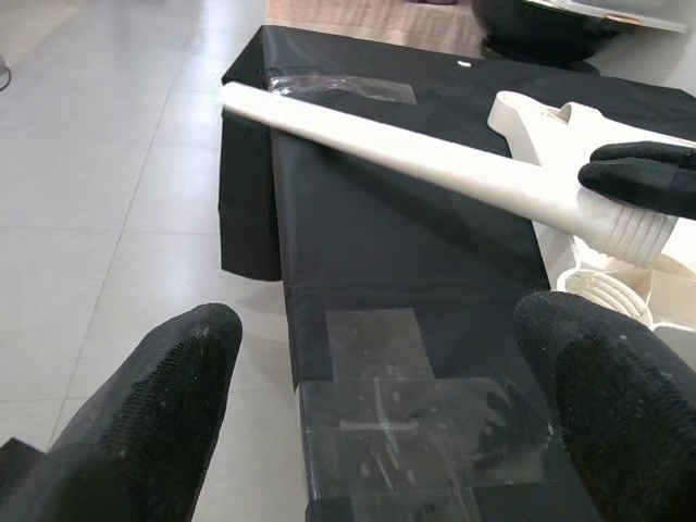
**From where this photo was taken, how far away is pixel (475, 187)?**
Approx. 34.1 cm.

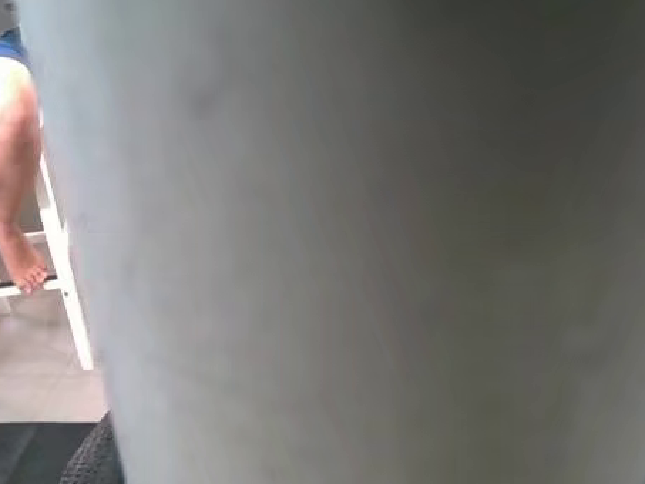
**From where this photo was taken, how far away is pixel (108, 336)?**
Approx. 5.8 cm.

